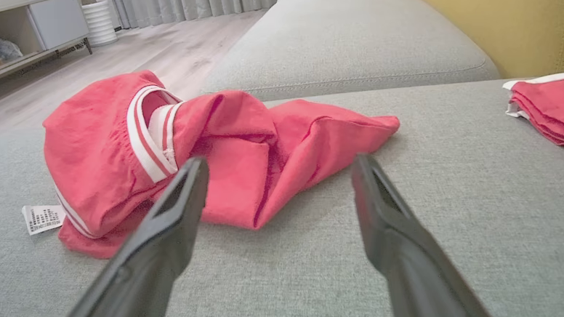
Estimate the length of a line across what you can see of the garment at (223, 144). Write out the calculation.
Actual size ≈ 23.8 cm
Edge pixels: (53, 177), (368, 117)
Apparent size = √((368 - 53)² + (177 - 117)²) = 321 px
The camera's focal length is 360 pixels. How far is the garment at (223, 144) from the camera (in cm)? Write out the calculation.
Distance = focal length · actual size / apparent size = 360 · 23.8 / 321 = 26.7 cm
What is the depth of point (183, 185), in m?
0.097
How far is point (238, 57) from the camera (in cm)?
74.1
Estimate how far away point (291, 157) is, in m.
0.249
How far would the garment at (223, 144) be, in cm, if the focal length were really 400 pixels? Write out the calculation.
Distance = focal length · actual size / apparent size = 400 · 23.8 / 321 = 29.7 cm
